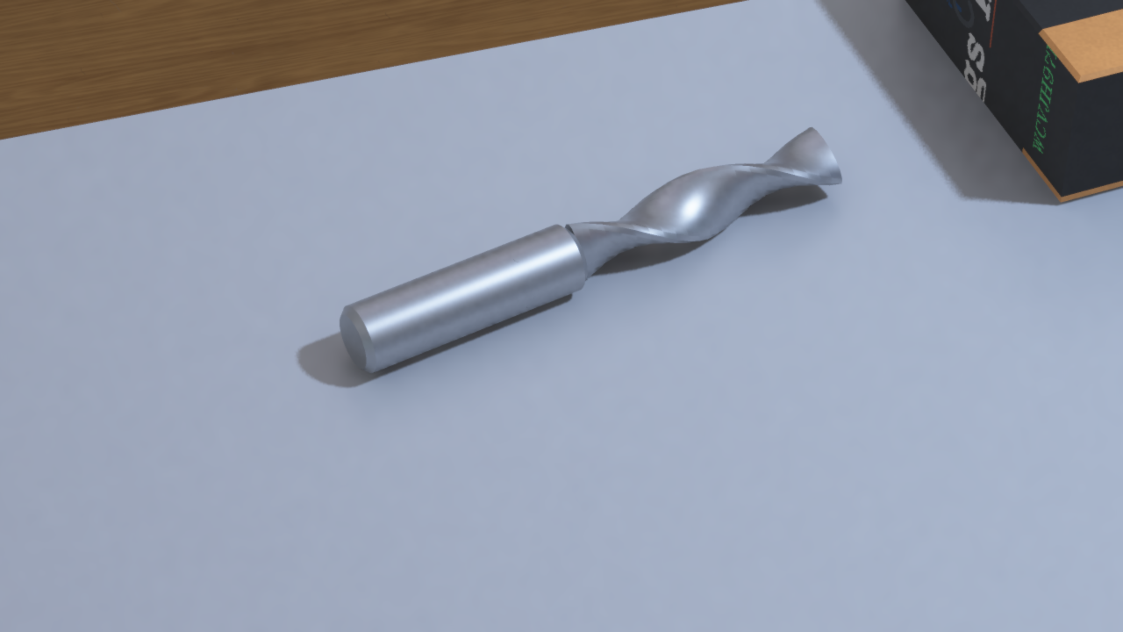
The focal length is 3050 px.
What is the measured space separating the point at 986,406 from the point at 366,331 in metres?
0.109

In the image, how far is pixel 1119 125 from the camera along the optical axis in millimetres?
564

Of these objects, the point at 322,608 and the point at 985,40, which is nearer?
the point at 322,608

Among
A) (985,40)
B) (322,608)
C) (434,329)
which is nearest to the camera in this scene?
(322,608)

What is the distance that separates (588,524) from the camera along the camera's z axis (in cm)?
51.3

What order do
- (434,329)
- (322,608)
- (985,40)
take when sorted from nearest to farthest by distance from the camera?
(322,608) < (434,329) < (985,40)

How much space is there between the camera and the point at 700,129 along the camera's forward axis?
58.9cm

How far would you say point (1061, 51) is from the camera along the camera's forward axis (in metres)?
0.557

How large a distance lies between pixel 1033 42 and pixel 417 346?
0.129 m

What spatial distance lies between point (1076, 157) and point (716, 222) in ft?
0.223

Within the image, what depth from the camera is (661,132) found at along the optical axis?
58.8 cm

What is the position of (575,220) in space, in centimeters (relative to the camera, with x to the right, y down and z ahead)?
(0.3, -1.8, 56.9)

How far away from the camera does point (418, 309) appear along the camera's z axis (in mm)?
535

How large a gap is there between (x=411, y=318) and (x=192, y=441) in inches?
1.71

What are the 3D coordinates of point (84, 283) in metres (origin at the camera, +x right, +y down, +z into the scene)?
(-0.087, -0.006, 0.557)

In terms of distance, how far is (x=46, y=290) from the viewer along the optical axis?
0.555m

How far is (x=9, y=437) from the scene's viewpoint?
528 millimetres

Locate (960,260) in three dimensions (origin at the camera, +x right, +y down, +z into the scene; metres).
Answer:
(0.073, -0.010, 0.561)

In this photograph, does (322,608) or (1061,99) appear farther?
(1061,99)

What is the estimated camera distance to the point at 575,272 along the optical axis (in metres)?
0.547

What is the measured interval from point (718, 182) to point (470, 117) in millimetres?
57

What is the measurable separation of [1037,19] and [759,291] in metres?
0.073
